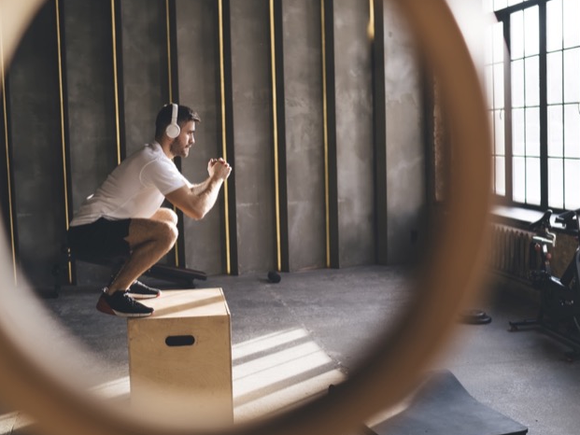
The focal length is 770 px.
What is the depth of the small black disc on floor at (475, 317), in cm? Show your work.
Opposite edges: (462, 318), (492, 318)
Real size ≈ 20.6 cm
Size in the image = 492 − 462 = 30 px
Distance from the camera = focal length × real size / size in the image = 770 × 20.6 / 30 = 528.7 cm
